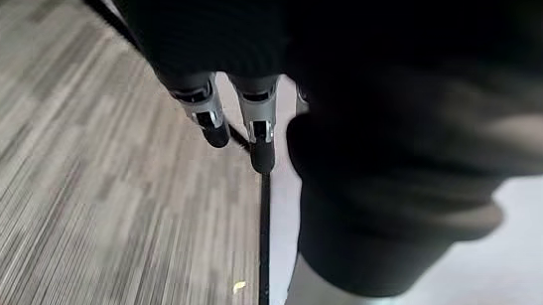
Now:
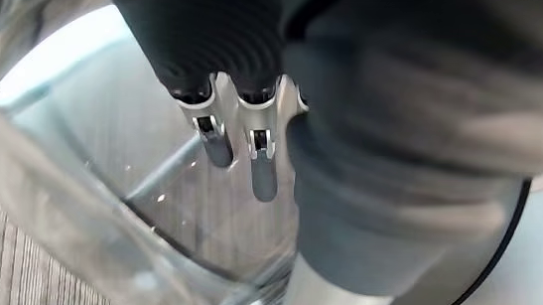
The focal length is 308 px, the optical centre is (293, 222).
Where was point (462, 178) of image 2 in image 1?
on the gripper
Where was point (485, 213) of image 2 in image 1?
on the gripper
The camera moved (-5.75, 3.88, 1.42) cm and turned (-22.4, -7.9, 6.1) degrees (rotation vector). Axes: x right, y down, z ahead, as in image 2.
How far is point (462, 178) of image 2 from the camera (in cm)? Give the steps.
Same point in image 1: it moves with the camera, so can't triangulate
Depth by eye ≈ 6.1 cm
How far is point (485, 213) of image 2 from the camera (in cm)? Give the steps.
Same point in image 1: it moves with the camera, so can't triangulate
Depth by eye ≈ 6.7 cm
